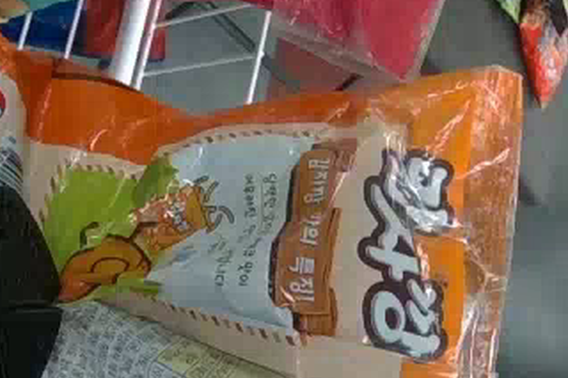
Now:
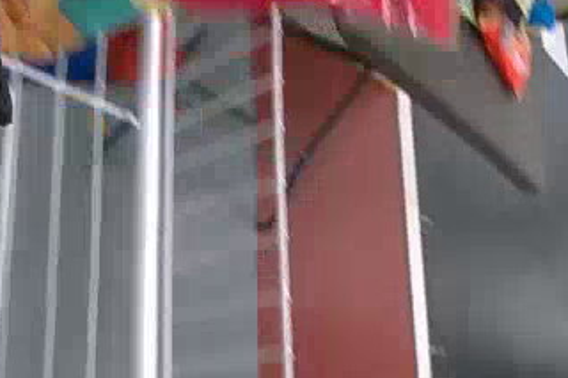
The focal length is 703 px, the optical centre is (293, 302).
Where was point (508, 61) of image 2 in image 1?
[541, 67]
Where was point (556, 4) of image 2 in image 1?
out of view
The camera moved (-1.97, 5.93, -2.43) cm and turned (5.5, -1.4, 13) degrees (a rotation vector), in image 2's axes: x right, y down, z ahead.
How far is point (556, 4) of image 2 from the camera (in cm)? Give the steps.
Same point in image 1: out of view, so can't triangulate
Estimated depth ≈ 220.3 cm
